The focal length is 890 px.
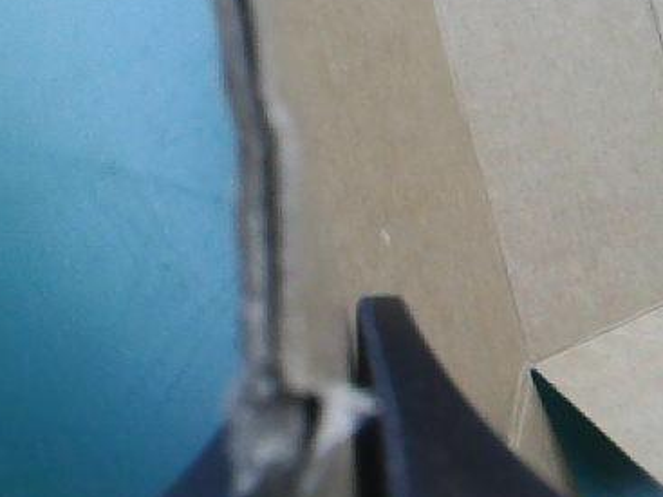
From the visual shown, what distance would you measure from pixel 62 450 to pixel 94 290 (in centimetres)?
6.6

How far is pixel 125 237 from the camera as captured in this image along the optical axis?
402 millimetres

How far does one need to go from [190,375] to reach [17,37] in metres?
0.18

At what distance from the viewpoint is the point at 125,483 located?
0.38m

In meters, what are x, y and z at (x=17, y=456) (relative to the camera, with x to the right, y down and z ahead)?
(-0.128, 0.083, 0.382)

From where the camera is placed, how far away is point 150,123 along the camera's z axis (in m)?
0.41

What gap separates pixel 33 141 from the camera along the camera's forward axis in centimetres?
41.4

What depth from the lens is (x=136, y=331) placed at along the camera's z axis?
0.39m

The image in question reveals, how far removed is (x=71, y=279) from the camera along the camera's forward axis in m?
0.40

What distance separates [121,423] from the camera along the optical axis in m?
0.38

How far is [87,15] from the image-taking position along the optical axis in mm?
429

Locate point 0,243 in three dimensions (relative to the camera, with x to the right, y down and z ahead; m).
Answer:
(-0.146, -0.003, 0.402)

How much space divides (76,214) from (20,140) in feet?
0.15

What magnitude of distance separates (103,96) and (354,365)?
34.0cm

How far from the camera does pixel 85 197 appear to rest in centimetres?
40.7

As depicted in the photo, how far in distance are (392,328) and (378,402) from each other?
0.02m

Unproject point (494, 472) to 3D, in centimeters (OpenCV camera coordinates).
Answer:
(1.4, 1.9, 7.9)
